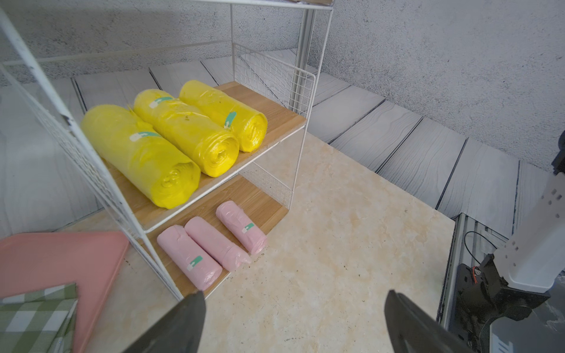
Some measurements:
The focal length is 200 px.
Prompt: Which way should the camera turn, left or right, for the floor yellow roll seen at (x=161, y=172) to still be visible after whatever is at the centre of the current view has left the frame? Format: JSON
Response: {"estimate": "left"}

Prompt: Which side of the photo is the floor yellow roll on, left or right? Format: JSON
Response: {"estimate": "left"}

